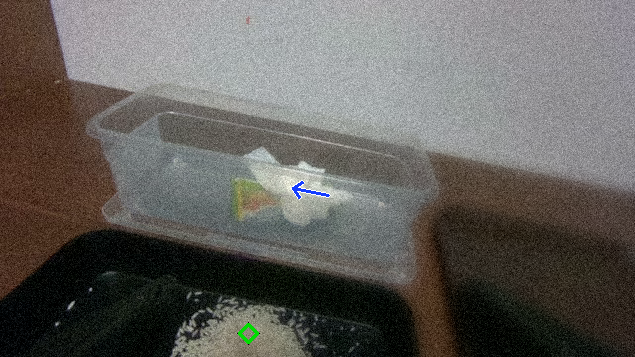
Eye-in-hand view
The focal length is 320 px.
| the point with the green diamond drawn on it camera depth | 249 mm |
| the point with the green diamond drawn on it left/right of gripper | left |
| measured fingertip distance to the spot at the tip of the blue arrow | 203 mm |
